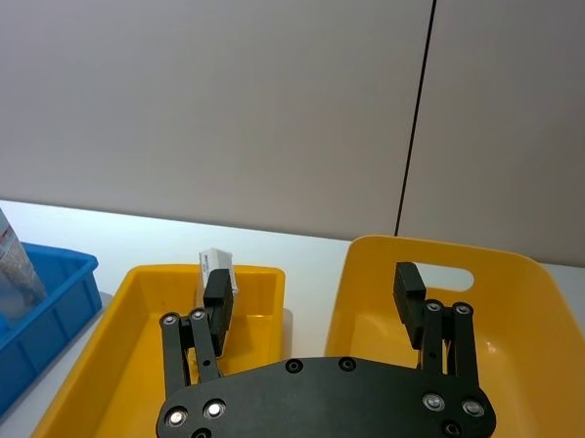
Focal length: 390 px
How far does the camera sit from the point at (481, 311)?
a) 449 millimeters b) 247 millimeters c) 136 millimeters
a)
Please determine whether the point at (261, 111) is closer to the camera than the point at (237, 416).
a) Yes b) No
b)
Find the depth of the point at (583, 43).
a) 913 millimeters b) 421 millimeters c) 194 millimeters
b)
